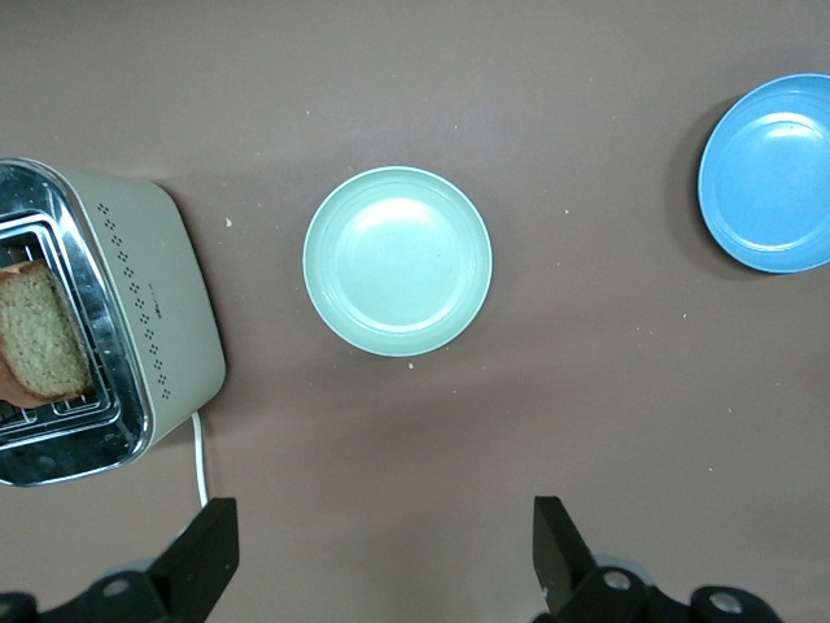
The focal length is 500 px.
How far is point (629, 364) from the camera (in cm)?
57.0
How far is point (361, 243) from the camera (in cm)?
53.8
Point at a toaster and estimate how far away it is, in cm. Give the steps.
Pixel: (108, 232)
Endpoints: (112, 175), (112, 469)
Apparent span = 469 − 175 = 294 px
True span ≈ 25.0 cm
Distance from the camera = focal length × true span / apparent span = 500 × 25.0 / 294 = 42.5 cm
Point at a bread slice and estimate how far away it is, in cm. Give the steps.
Pixel: (44, 364)
Endpoints: (23, 262), (48, 403)
Apparent span = √((48 − 23)² + (403 − 262)²) = 143 px
True span ≈ 10.6 cm
Distance from the camera = focal length × true span / apparent span = 500 × 10.6 / 143 = 37.1 cm
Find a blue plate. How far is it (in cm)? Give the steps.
Pixel: (765, 165)
Endpoints: (764, 85), (764, 270)
Apparent span = 270 − 85 = 185 px
True span ≈ 18.7 cm
Distance from the camera = focal length × true span / apparent span = 500 × 18.7 / 185 = 50.5 cm
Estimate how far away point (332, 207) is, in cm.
52.0
